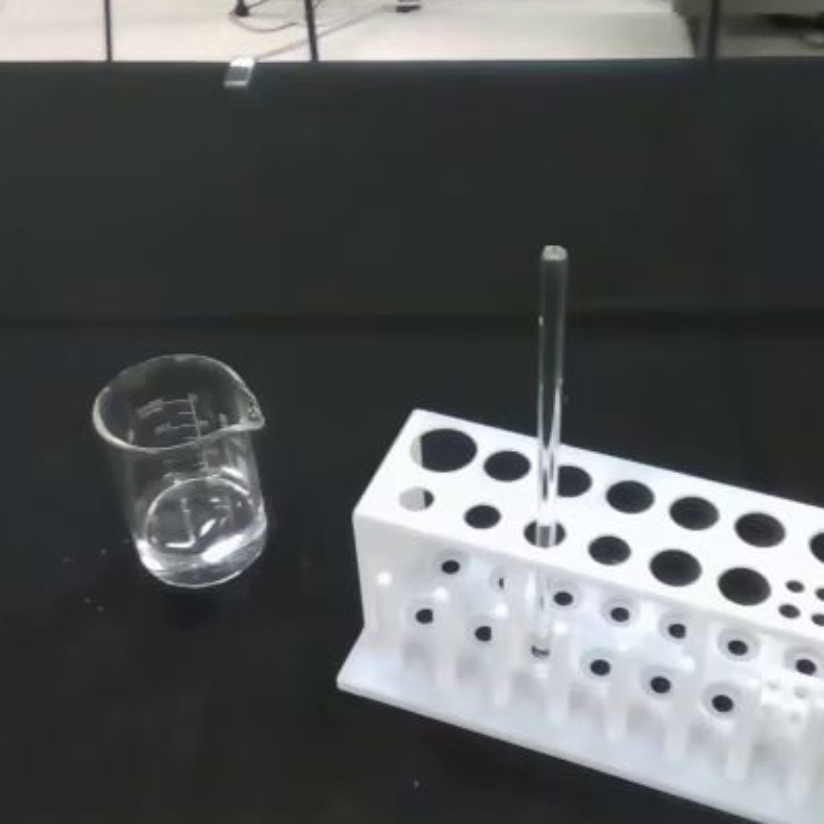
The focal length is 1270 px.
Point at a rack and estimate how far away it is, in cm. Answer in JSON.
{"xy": [631, 625], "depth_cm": 56.1}
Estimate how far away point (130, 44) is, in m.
2.675
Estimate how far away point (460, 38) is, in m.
2.698
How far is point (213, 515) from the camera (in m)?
0.611
